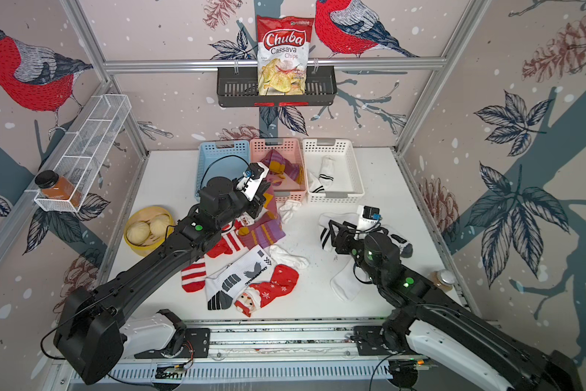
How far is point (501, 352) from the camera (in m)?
0.449
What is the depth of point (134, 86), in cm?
103.5
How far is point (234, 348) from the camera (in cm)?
73.7
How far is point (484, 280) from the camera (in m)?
0.821
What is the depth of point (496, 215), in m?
0.777
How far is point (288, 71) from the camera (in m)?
0.870
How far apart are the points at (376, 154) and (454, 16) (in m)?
0.555
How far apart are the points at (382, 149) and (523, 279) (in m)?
0.659
